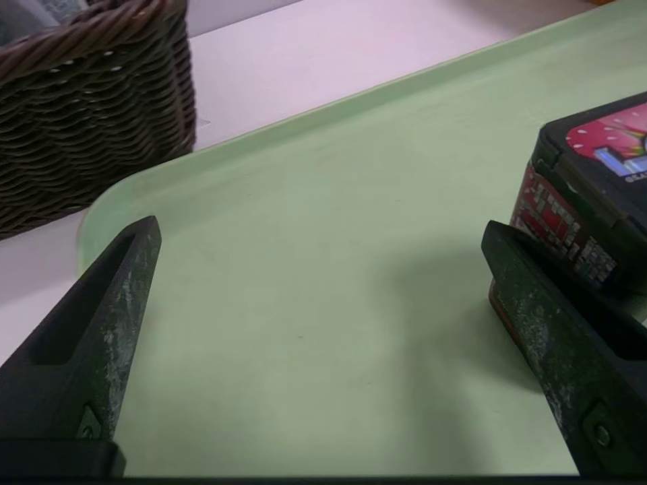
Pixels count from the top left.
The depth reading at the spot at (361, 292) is 7.1 in.
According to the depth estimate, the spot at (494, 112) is 9.4 in from the camera.
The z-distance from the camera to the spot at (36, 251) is 8.6 in.
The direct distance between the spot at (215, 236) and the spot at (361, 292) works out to 3.0 in.
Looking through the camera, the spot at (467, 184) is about 8.2 in away.
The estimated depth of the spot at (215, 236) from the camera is 8.2 in.
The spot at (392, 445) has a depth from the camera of 5.6 in.
